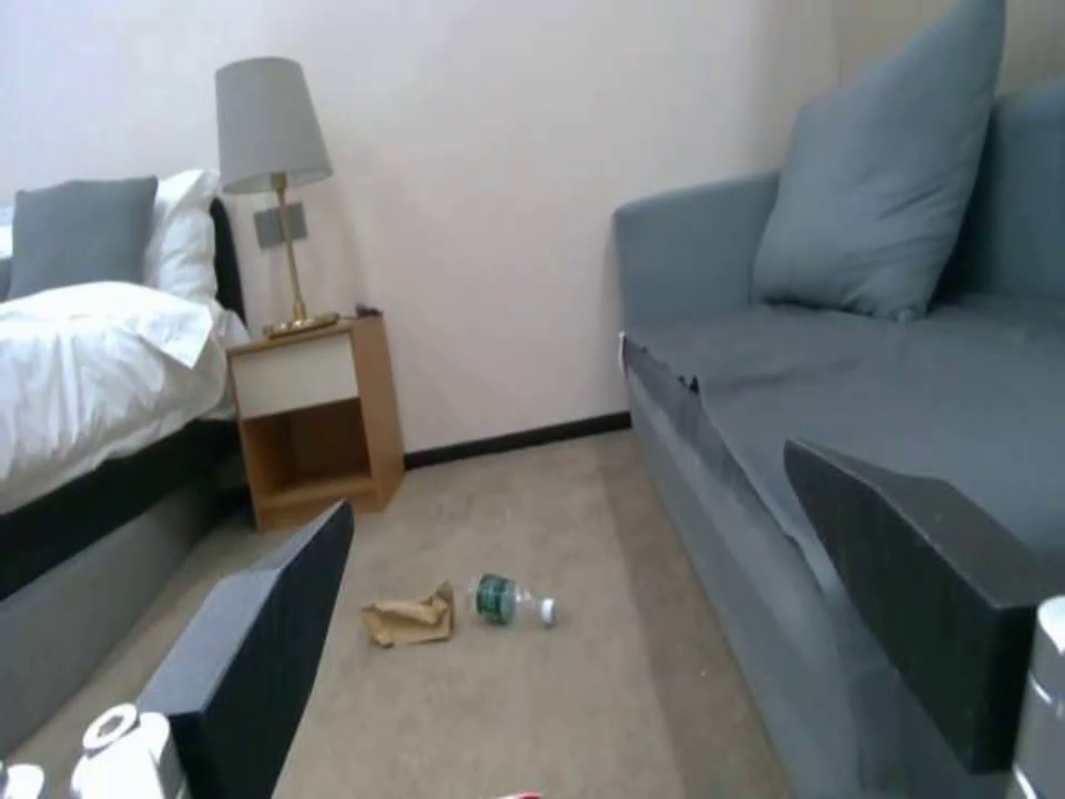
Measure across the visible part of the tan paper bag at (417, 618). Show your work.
Actual span ~ 16.6 cm
Endpoints: (368, 632), (454, 608)
Span in the image = sqrt((454 - 368)**2 + (632 - 608)**2) = 89 px
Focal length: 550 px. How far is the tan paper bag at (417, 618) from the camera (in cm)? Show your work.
Distance = focal length * actual span / span in the image = 550 * 16.6 / 89 = 102.6 cm
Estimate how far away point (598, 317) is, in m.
1.844
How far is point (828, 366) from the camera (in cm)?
80.0
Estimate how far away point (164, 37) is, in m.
1.737
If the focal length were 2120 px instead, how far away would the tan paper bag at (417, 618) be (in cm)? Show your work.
Distance = focal length * actual span / span in the image = 2120 * 16.6 / 89 = 395.4 cm
